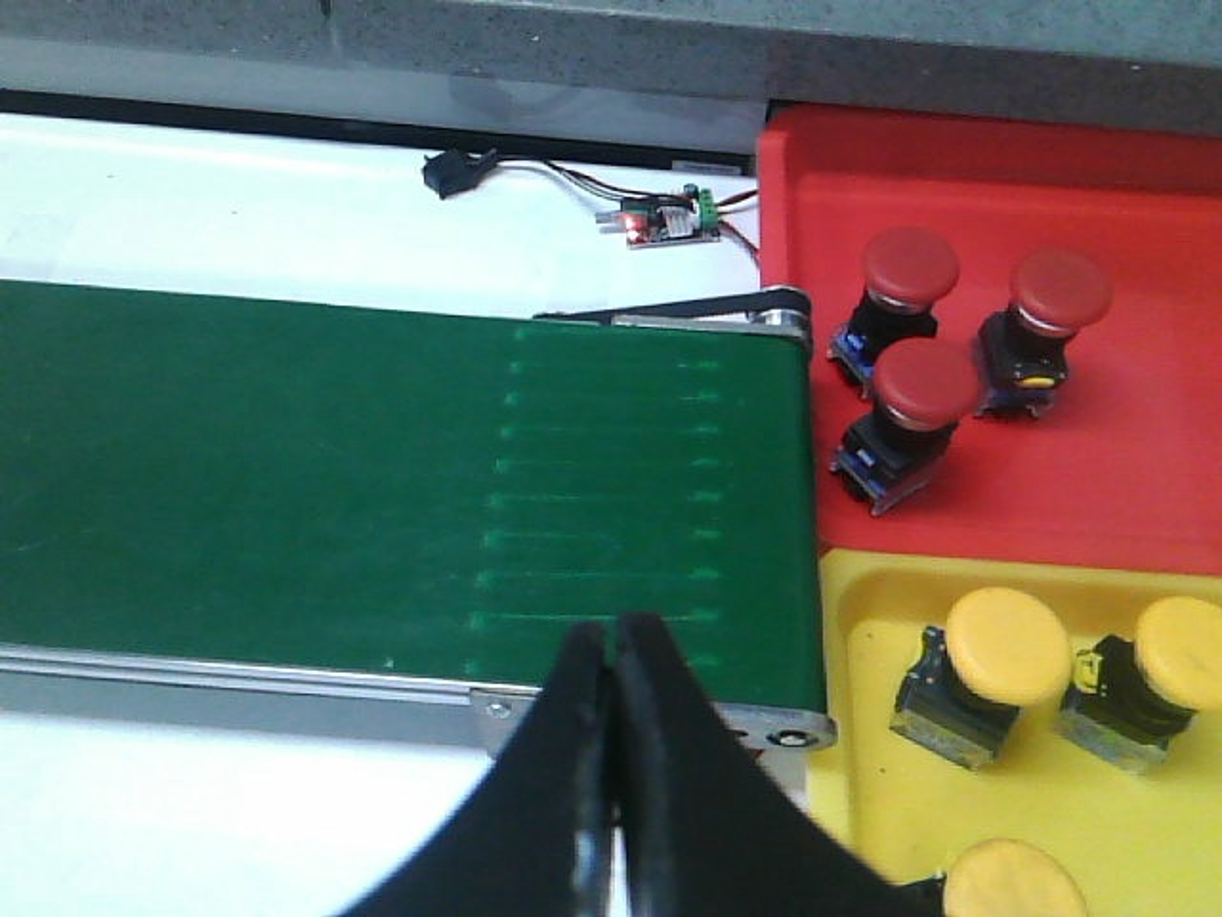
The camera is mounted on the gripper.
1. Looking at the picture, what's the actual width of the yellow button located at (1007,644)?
36 millimetres
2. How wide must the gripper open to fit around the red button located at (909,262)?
36 millimetres
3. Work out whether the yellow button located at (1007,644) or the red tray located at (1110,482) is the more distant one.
The red tray
